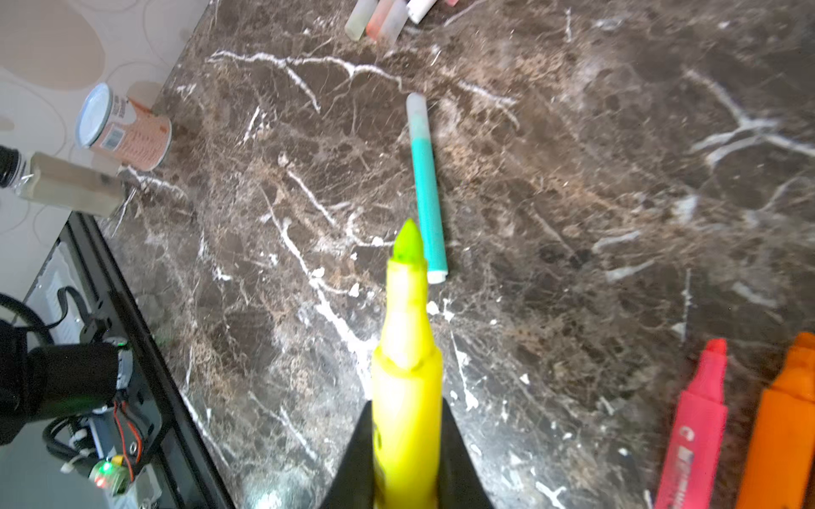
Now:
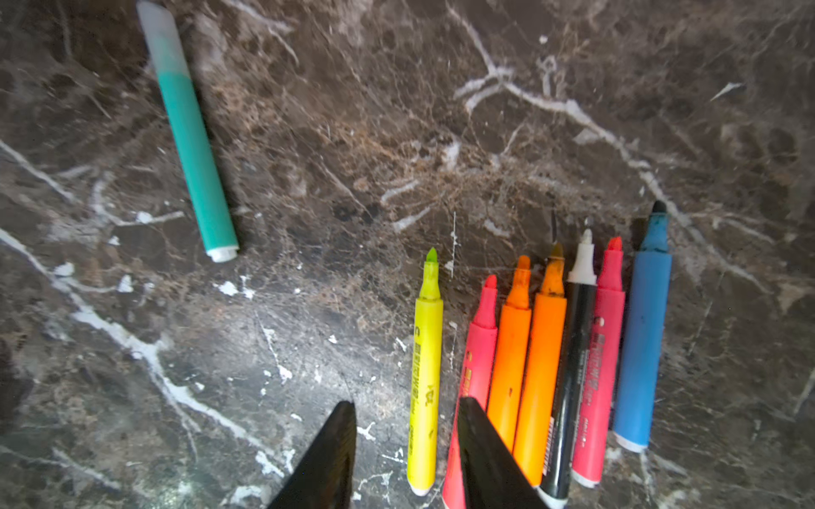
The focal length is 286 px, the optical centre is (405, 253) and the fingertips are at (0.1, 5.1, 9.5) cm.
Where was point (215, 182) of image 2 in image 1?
[438, 219]
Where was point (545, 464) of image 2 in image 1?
out of view
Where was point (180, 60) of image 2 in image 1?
[426, 129]
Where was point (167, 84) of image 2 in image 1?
[416, 146]
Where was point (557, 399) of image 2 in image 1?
out of view
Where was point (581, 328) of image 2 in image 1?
out of view
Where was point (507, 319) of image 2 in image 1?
[777, 409]
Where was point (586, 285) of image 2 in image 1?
out of view
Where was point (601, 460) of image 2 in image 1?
out of view
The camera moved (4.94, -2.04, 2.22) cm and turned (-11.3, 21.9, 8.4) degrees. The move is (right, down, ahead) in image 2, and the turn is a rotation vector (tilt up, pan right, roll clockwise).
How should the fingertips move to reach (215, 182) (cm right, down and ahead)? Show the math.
Match in image 1: (438, 219)
Lens distortion: small
Without the rotation = (438, 219) rotated by (11.3, -21.9, -8.4) degrees = (315, 160)
Parallax in x = 315 - 215 = 100 px
Pixels from centre = 315 - 405 = -90 px
Depth = (focal length * move right - pixels from centre * move ahead) / parallax = (286 * 4.94 - (-90) * 2.22) / 100 = (1412.84 - (-199.8)) / 100 = 1612.64 / 100 = 16.1 cm
Right of the camera ~ -10.7 cm
Down from the camera ~ -3.7 cm
Offset = (right, down, depth) - fingertips = (-10.7, -3.7, 16.1) - (0.1, 5.1, 9.5) = (-10.8, -8.8, 6.6) cm
Between the fingers? no
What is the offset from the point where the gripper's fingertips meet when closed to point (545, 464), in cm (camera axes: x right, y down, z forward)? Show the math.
Match in image 1: out of view, so can't triangulate
Depth by eye ~ 15.2 cm
Right of the camera ~ 7.4 cm
Down from the camera ~ 10.5 cm
Offset = (right, down, depth) - fingertips = (7.4, 10.5, 15.2) - (0.1, 5.1, 9.5) = (7.3, 5.4, 5.7) cm
Between the fingers? no
